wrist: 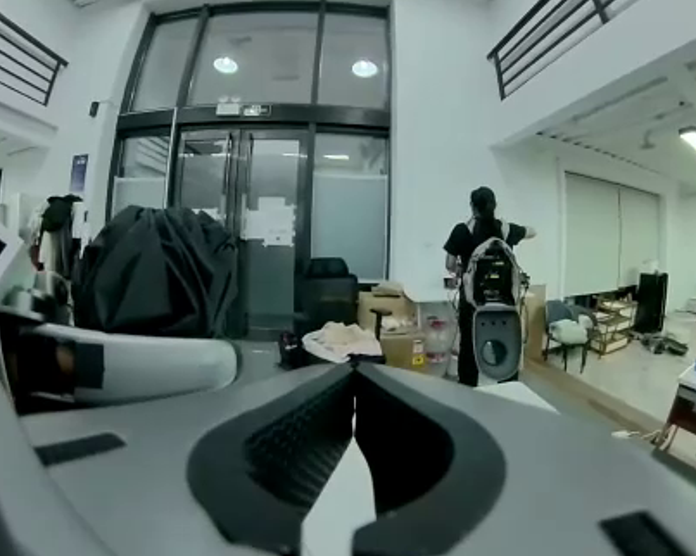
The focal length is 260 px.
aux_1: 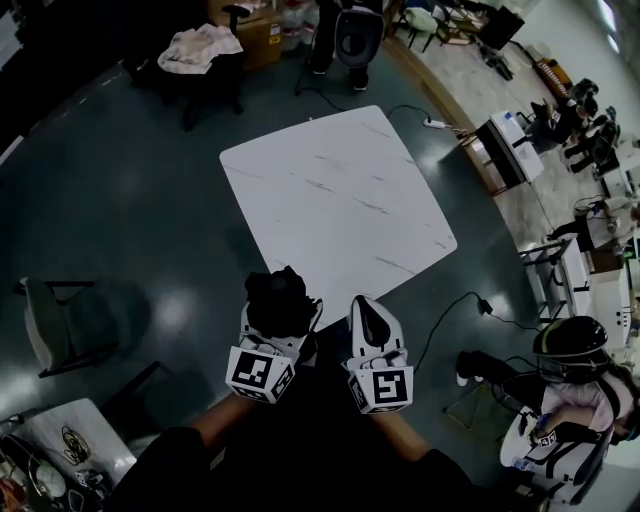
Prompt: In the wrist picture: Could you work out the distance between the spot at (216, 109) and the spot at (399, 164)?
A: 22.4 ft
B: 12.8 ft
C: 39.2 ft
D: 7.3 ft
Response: D: 7.3 ft

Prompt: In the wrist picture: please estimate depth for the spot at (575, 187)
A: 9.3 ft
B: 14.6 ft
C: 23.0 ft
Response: A: 9.3 ft

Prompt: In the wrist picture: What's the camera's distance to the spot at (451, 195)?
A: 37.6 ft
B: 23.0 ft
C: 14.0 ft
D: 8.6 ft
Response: D: 8.6 ft

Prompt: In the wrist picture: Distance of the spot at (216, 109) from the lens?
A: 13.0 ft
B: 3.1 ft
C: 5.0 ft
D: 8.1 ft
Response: D: 8.1 ft

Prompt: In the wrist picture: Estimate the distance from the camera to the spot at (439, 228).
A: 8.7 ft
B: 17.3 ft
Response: A: 8.7 ft

